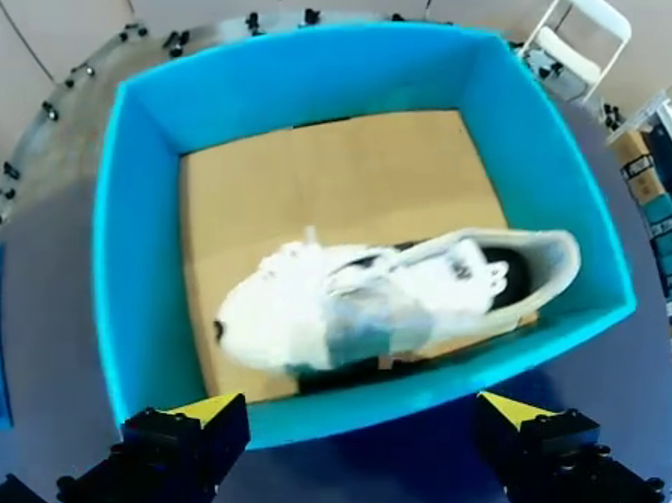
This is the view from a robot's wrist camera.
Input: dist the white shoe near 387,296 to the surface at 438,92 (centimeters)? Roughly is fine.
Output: 27 centimeters
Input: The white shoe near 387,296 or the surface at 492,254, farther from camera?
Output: the surface at 492,254
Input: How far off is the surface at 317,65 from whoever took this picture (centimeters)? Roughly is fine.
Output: 27 centimeters
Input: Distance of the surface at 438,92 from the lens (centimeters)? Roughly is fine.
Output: 33 centimeters
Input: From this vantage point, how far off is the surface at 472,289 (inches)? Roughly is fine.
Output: 7 inches
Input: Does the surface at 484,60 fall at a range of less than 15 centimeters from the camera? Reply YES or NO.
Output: NO
